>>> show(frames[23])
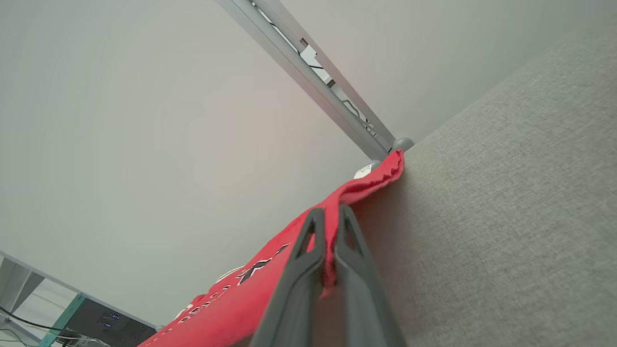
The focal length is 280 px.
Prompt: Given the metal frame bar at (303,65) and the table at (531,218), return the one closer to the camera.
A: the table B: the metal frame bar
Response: A: the table

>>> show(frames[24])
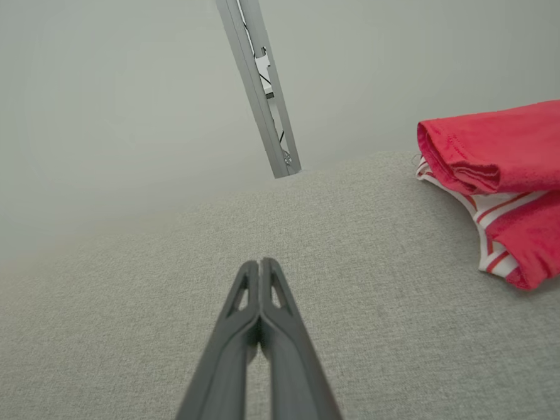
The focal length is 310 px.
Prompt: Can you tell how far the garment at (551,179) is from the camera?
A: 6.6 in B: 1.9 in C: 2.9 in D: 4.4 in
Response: A: 6.6 in

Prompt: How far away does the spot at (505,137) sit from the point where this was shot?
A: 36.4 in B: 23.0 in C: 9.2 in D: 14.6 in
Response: C: 9.2 in

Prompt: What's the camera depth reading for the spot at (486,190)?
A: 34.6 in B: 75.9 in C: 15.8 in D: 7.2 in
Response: D: 7.2 in

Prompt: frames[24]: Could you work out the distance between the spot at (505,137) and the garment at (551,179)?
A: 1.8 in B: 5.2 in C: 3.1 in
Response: C: 3.1 in

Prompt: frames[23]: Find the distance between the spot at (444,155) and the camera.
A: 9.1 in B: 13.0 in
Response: A: 9.1 in

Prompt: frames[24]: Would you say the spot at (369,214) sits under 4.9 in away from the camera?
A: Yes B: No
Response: B: No

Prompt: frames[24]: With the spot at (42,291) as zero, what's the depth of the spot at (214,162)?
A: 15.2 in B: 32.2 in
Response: A: 15.2 in

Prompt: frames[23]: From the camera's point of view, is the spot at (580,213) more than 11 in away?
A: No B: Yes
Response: A: No

